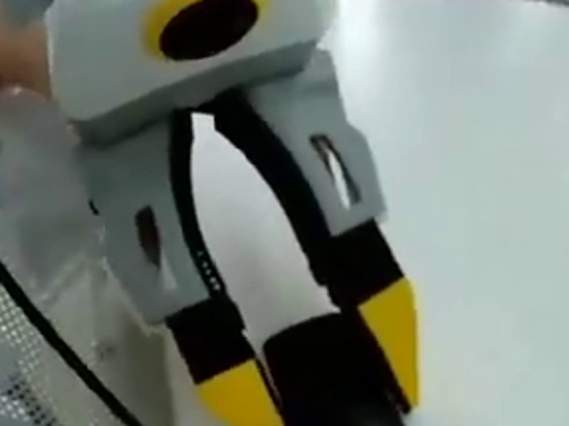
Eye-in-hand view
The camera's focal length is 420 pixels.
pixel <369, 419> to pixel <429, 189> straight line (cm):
15.0
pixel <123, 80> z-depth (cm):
9.5
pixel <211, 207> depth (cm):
25.3
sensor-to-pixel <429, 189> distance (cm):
23.5
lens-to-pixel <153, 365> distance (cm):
18.3
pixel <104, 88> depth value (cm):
9.4
